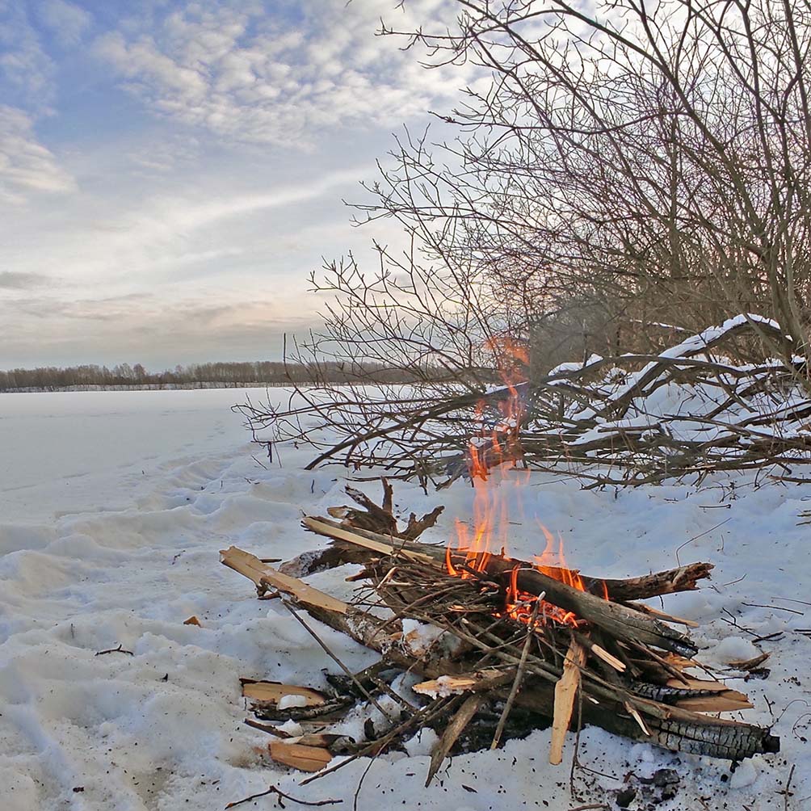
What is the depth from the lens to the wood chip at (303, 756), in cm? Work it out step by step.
Edge pixels: (267, 749), (331, 760)
Physical size across the view ≈ 26.2 cm
Size in the image = √((331 − 267)² + (760 − 749)²) = 65 px
Focal length ≈ 590 px
Distance = focal length × physical size ÷ size in the image = 590 × 26.2 ÷ 65 = 237.8 cm
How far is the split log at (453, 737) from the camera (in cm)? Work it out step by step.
Edge pixels: (483, 696), (425, 784)
Physical size across the view ≈ 41.0 cm
Size in the image = √((483 − 425)² + (784 − 696)²) = 105 px
Distance = focal length × physical size ÷ size in the image = 590 × 41.0 ÷ 105 = 230.4 cm
